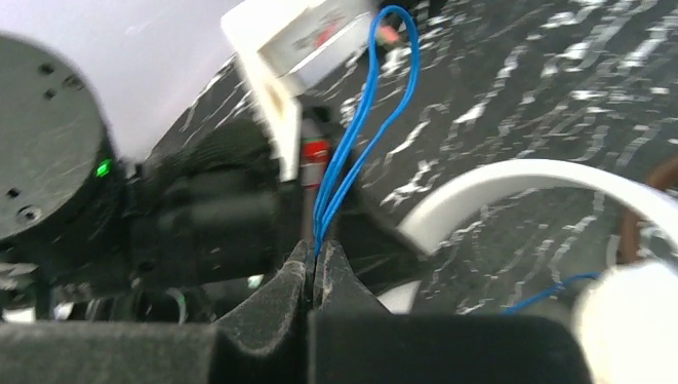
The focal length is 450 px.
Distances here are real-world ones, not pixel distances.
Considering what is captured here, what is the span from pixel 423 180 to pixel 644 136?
189mm

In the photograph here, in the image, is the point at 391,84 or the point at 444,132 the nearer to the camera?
the point at 444,132

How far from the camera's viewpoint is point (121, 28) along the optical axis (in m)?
0.59

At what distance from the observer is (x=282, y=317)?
80mm

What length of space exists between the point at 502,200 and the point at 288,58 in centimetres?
29.6

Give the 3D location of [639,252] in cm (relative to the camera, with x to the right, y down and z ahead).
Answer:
(22.5, 4.5, 32.8)

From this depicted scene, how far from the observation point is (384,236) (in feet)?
0.74

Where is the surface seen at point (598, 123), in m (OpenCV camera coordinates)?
(0.223, -0.059, 0.379)

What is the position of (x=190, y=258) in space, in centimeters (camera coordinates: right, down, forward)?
(-6.1, 2.7, 18.1)

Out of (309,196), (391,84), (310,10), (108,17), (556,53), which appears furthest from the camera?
(108,17)

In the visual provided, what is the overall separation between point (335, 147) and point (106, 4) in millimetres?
537

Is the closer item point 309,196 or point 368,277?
point 309,196

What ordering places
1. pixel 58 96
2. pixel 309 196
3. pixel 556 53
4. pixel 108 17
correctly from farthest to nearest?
1. pixel 108 17
2. pixel 556 53
3. pixel 309 196
4. pixel 58 96

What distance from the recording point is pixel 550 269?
0.36m

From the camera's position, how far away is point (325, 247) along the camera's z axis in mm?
133

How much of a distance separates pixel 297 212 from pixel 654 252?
0.29 metres

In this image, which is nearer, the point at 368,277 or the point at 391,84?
the point at 368,277

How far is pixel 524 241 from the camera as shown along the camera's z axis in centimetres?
37.3

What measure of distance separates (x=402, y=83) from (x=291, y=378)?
0.47 meters

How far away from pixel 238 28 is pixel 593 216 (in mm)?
322

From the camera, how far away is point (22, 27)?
1.747ft

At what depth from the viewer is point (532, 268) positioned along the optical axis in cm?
36.2

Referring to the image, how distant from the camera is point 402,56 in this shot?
1.682 feet
